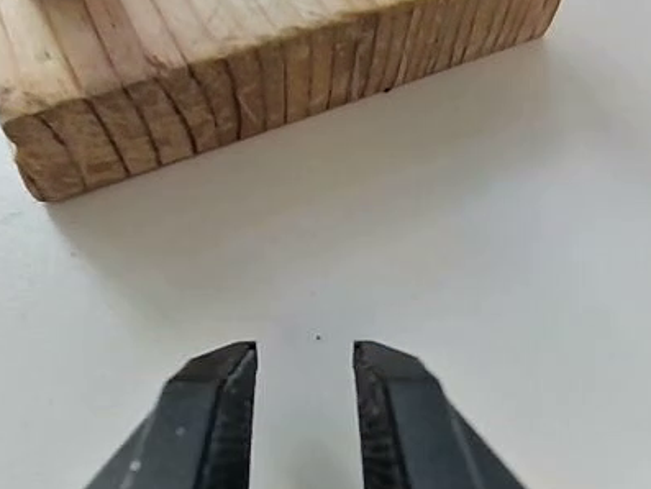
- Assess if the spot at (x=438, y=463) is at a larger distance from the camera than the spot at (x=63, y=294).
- No
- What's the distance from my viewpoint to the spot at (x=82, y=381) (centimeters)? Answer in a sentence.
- I'd say 10.9 centimetres.
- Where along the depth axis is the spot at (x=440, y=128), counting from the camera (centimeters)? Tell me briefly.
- Roughly 16.1 centimetres from the viewpoint.
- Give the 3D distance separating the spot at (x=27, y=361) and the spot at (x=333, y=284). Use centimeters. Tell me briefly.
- About 7.4 centimetres.
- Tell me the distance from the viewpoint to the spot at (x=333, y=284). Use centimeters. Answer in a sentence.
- It's 12.8 centimetres away.
